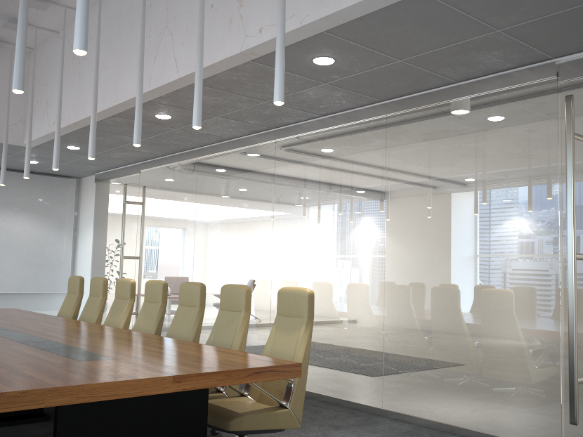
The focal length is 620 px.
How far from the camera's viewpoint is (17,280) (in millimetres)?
12785

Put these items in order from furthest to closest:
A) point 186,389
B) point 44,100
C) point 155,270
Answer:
point 155,270
point 44,100
point 186,389

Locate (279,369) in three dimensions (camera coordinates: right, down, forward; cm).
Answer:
(-8, 104, 430)

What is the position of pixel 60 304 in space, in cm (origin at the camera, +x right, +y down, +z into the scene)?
(-502, 187, 1353)

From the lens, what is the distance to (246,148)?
912 centimetres

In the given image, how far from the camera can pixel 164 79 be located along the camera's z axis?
21.8ft

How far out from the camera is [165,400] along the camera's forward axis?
12.9 ft

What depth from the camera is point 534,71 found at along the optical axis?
18.8 ft

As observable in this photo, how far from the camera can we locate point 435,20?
15.8 ft

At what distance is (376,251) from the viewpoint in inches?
278

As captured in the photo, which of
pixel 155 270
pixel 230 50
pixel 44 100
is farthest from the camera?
pixel 155 270

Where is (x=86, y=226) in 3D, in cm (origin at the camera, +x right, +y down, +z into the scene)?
(-440, 17, 1340)

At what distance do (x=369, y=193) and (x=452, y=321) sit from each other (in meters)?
1.79

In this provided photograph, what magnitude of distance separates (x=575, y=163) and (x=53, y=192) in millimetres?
10964

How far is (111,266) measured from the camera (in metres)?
12.3

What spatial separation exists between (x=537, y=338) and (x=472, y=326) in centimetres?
67

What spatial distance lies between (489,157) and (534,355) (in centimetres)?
189

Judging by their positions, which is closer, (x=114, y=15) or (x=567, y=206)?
(x=567, y=206)

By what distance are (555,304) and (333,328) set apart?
2.79 m

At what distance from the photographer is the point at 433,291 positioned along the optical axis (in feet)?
21.1

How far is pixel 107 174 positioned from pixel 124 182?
767 mm

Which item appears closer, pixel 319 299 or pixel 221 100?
pixel 221 100

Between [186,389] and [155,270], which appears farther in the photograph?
[155,270]
